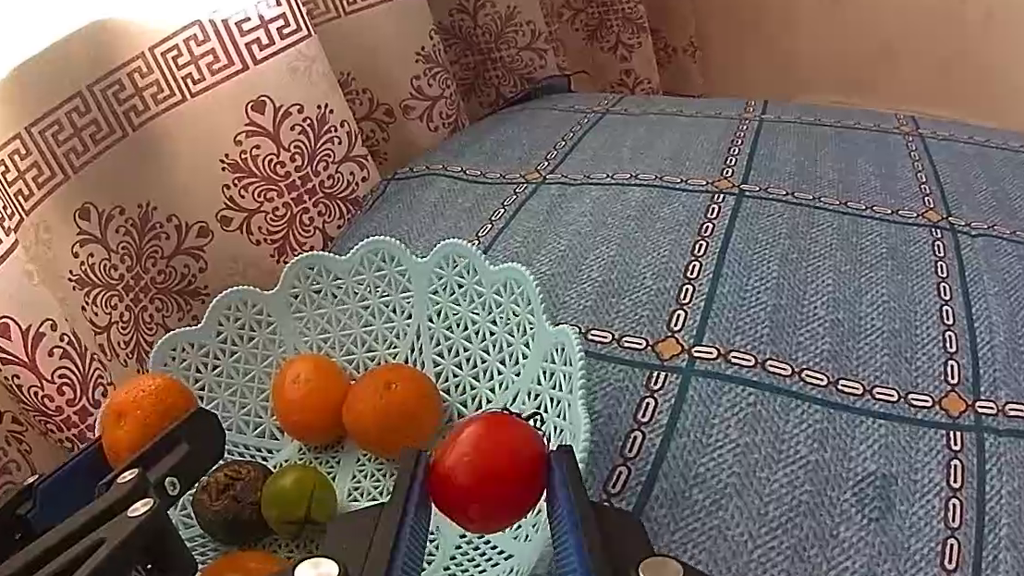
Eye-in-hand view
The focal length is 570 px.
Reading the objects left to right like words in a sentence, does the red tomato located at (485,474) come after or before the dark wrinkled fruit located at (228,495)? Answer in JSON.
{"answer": "after"}
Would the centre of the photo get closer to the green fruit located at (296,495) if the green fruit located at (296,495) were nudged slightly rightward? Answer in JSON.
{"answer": "yes"}
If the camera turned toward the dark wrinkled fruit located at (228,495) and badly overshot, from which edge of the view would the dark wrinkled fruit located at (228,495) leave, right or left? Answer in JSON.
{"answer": "right"}
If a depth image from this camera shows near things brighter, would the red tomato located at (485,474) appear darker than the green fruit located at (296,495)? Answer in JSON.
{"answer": "no"}
